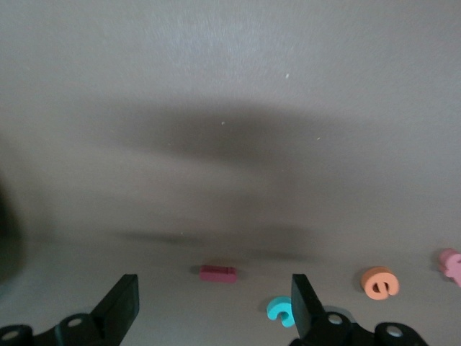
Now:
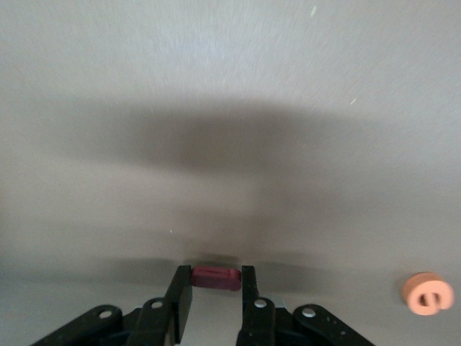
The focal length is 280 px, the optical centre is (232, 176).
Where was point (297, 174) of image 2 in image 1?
[279, 190]
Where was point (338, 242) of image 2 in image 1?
[311, 242]
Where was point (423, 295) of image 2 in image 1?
[376, 284]
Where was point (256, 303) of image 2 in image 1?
on the gripper
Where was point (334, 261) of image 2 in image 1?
[308, 256]
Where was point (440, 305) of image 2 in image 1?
[388, 292]
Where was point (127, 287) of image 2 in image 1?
[148, 272]
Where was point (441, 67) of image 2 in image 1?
[385, 115]
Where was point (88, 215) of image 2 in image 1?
[121, 217]
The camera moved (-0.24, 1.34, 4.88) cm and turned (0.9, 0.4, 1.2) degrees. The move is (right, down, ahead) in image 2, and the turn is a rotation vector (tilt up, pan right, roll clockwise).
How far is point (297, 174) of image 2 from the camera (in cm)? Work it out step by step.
In image 1: (279, 190)
Lens distortion: small
Without the rotation = (279, 190) rotated by (-0.9, -0.4, -1.2) degrees = (277, 193)
Disparity in x = 277 - 297 = -20 px
Pixels from centre = 277 - 232 = 45 px
Depth = (focal length · move right - pixels from centre · move ahead) / disparity = (280 · (-0.24) - 45 · 4.88) / (-20) = (-67.2 - 219.6) / (-20) = -286.8 / (-20) = 14.3 cm
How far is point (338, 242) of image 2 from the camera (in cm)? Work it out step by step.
In image 1: (311, 242)
Lens distortion: small
Without the rotation = (311, 242) rotated by (-0.9, -0.4, -1.2) degrees = (311, 245)
Disparity in x = 311 - 338 = -27 px
Pixels from centre = 311 - 232 = 79 px
Depth = (focal length · move right - pixels from centre · move ahead) / disparity = (280 · (-0.24) - 79 · 4.88) / (-27) = (-67.2 - 385.52) / (-27) = -452.72 / (-27) = 16.8 cm
